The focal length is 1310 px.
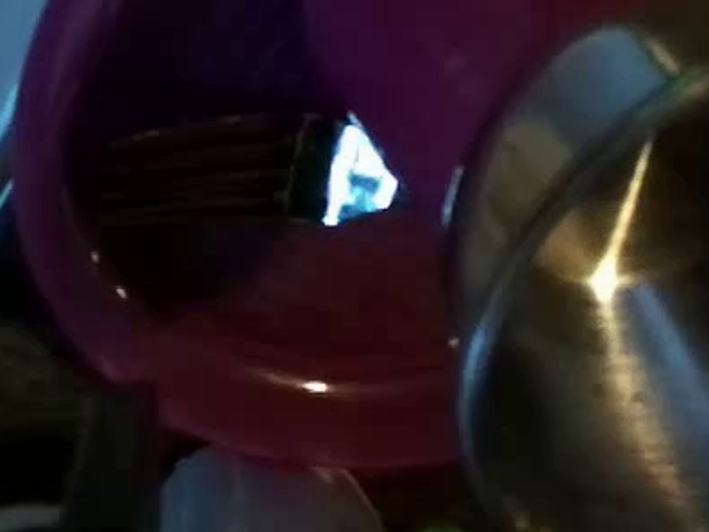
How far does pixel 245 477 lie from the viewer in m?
0.335

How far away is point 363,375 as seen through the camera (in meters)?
0.338

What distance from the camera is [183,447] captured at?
1.156 ft

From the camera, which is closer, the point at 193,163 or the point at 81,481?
the point at 81,481

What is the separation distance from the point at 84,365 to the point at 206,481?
1.76 inches

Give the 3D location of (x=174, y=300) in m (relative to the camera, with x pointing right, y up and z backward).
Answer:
(-0.043, -0.008, -0.308)

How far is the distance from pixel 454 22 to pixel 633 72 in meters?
0.077

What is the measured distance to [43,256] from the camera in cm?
28.1

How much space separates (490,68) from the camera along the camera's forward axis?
0.214 meters

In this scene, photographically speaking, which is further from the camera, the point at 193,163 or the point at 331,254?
the point at 331,254

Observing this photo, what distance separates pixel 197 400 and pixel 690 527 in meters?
0.151

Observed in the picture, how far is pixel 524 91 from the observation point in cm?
17.4

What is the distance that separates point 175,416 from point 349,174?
0.245ft

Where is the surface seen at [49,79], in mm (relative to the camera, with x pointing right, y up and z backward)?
(-62, 38, -263)

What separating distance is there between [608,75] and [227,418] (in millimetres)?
186

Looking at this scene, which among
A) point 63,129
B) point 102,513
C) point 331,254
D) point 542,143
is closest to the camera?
point 102,513

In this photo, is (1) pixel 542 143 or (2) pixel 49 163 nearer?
(1) pixel 542 143

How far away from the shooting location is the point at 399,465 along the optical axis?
344 millimetres

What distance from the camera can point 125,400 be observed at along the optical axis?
0.150 meters

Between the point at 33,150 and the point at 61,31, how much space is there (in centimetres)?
2.6

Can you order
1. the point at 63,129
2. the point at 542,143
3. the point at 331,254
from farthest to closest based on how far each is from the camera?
the point at 331,254 → the point at 63,129 → the point at 542,143

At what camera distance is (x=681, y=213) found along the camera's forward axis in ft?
0.672

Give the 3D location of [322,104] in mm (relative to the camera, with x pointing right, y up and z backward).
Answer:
(-7, 36, -291)
